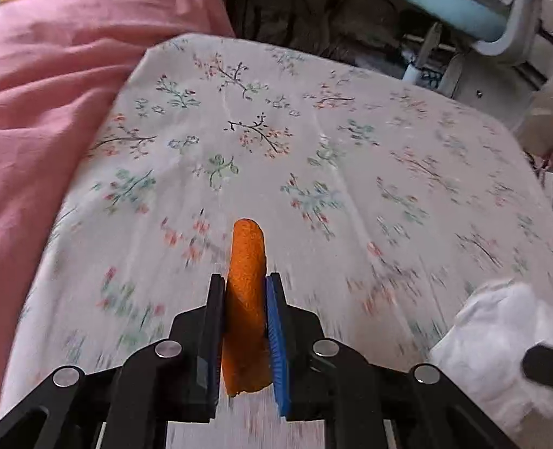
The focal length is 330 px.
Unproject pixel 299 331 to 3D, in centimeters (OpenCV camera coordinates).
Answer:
(0.6, 2.8, 8.5)

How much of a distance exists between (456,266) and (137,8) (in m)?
0.41

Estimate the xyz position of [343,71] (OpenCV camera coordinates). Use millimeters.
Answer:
(80, -173, 349)

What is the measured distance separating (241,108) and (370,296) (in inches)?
7.13

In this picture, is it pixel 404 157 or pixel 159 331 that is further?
pixel 404 157

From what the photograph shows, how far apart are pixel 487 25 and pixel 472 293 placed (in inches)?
24.33

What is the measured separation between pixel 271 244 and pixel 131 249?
8.1cm

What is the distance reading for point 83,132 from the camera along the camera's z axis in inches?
7.93

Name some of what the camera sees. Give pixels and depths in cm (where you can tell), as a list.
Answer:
- tissue (508, 336)
- floral bedsheet (351, 152): 27.1 cm

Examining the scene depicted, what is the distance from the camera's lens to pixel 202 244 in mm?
187

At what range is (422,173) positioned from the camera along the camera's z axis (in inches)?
11.06

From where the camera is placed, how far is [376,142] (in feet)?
0.95

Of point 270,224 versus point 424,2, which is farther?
point 424,2

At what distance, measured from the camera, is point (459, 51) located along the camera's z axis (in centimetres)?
95.3

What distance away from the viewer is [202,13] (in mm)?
394

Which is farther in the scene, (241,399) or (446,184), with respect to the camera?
(446,184)

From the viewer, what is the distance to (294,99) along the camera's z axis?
0.30 m

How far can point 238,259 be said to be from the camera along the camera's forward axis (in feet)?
0.40
